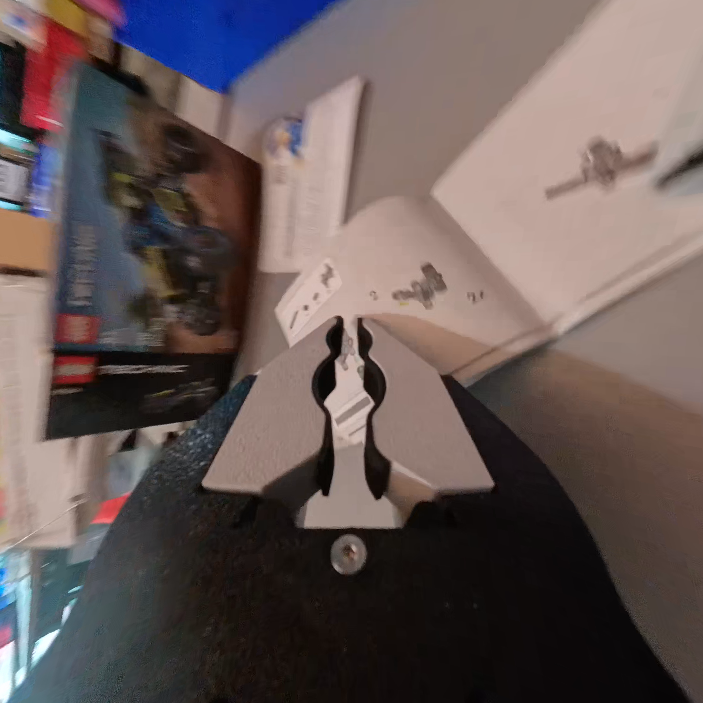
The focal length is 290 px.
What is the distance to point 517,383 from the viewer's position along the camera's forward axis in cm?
14.0

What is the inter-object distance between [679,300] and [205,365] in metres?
0.314

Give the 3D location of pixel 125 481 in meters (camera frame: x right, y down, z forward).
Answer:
(-2.278, 1.310, 2.977)

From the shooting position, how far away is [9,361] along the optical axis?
10.79 inches

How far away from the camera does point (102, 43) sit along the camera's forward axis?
47.35 inches

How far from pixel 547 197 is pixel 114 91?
28.5cm

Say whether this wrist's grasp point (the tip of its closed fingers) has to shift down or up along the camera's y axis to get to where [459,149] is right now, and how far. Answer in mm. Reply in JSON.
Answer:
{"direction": "up", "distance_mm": 97}

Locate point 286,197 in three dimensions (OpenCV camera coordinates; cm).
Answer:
(-5.7, -13.4, 25.7)

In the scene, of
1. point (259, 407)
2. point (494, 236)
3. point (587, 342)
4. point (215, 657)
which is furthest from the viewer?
point (494, 236)

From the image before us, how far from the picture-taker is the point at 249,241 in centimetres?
29.2

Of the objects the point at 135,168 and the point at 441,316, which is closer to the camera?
the point at 441,316

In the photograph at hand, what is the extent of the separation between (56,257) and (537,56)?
0.300 meters

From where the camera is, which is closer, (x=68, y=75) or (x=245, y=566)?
(x=245, y=566)

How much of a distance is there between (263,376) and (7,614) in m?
4.941

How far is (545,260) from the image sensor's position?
13.3 cm

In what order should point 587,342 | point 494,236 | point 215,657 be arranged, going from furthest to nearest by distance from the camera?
point 494,236 > point 587,342 > point 215,657

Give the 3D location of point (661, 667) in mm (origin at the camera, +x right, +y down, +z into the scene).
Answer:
(44, 45, 42)

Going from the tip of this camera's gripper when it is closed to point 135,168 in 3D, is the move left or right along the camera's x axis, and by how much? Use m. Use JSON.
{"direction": "left", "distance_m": 0.161}

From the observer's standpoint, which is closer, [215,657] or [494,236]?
[215,657]

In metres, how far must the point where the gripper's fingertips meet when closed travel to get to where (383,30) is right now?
0.214

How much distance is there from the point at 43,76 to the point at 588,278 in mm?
1789

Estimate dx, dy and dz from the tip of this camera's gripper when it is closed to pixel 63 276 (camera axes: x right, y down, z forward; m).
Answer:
(-0.196, -0.036, 0.048)

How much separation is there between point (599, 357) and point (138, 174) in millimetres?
311

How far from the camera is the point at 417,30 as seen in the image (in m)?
0.185

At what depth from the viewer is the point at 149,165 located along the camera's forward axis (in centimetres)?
22.5

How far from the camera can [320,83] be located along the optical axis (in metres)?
0.245

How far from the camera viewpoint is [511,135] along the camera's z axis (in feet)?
0.468
